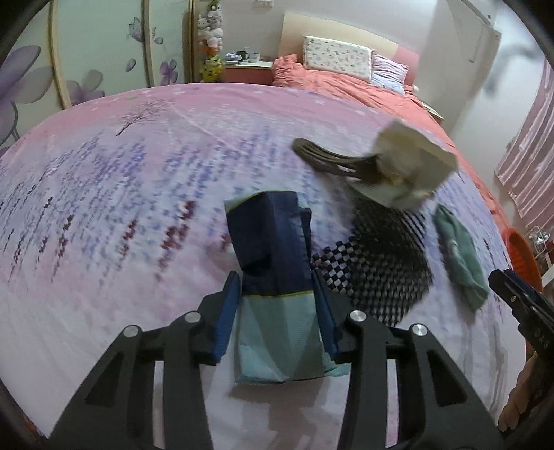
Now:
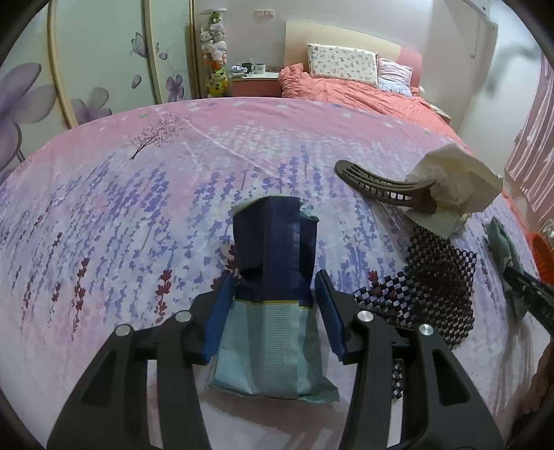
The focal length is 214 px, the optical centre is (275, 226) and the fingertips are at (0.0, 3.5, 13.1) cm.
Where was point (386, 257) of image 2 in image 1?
[325, 220]
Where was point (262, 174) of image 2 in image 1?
[224, 148]
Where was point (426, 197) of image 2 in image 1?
[371, 169]
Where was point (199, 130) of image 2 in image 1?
[179, 111]
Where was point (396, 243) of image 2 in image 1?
[338, 210]
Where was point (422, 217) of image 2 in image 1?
[367, 188]
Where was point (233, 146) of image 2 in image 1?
[205, 124]
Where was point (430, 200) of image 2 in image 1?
[376, 173]
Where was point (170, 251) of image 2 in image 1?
[138, 206]
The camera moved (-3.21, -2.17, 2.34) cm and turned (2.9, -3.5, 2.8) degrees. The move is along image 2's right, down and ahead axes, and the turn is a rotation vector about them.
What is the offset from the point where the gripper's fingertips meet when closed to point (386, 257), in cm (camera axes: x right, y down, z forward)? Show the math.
Match in image 1: (325, 220)
Lens distortion: too large to triangulate
Depth by eye ≈ 14.3 cm
Right of the camera ≈ 8.3 cm
Down from the camera ≈ 2.4 cm
From the fingertips = (right, down, depth) − fingertips = (8.3, 2.4, 14.3) − (0.0, 3.5, 13.1) = (8.3, -1.1, 1.2) cm
Would closing now pinch that exact spot? no
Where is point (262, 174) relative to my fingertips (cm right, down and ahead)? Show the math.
Match in image 1: (224, 148)
Lens distortion: too large to triangulate
Depth by eye ≈ 19.4 cm
Right of the camera = (x − centre x) × depth / focal length = (262 − 275) × 19.4 / 214 = -1.2 cm
Down from the camera = (y − centre y) × depth / focal length = (174 − 226) × 19.4 / 214 = -4.7 cm
From the fingertips = (right, down, depth) − fingertips = (-1.2, -4.7, 19.4) − (0.0, 3.5, 13.1) = (-1.2, -8.2, 6.3) cm
Would closing now pinch that exact spot? no
